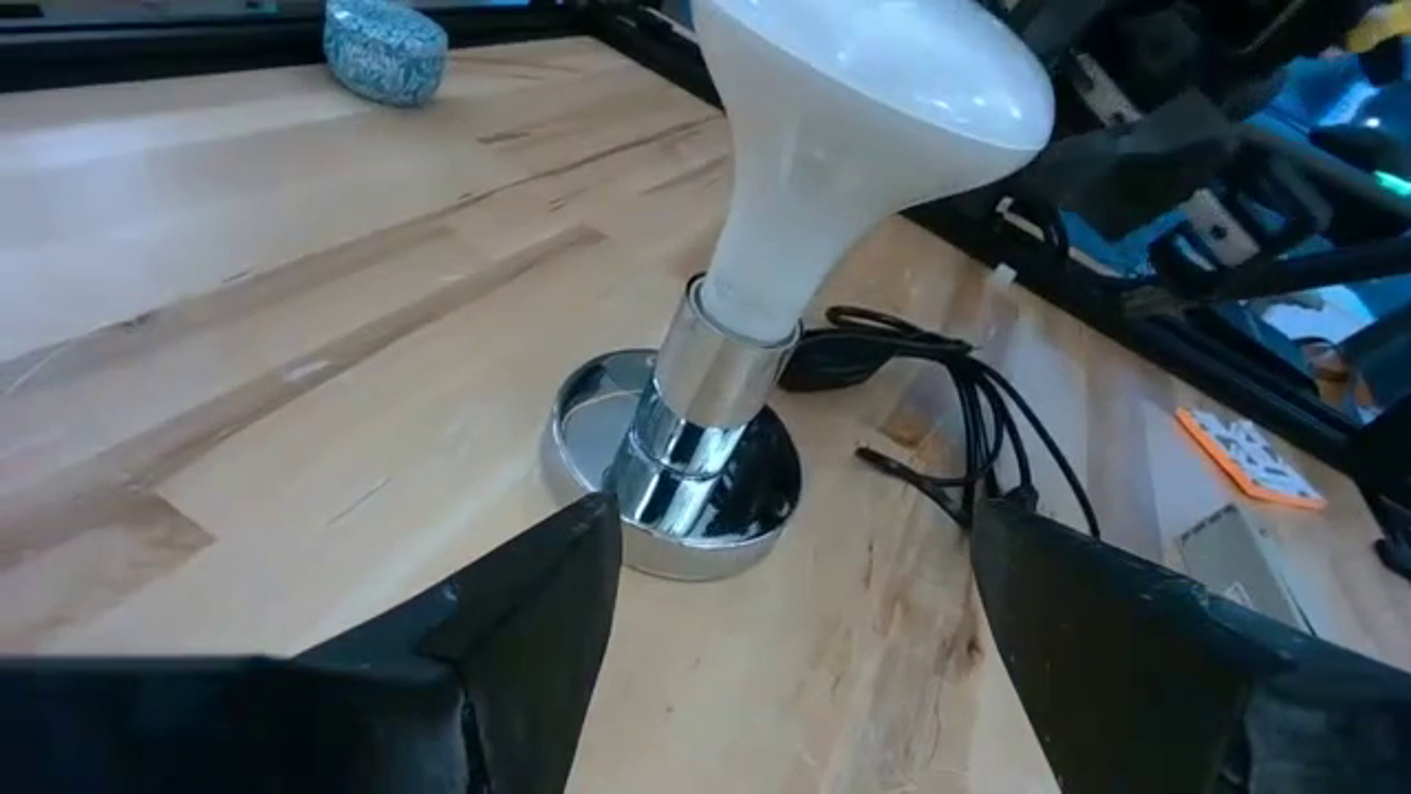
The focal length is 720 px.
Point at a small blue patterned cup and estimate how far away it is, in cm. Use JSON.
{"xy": [384, 45], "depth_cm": 38.3}
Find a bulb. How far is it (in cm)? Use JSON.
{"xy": [885, 91], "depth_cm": 14.3}
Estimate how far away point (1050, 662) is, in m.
0.08
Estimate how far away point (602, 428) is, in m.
0.26
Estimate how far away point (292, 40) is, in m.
0.40
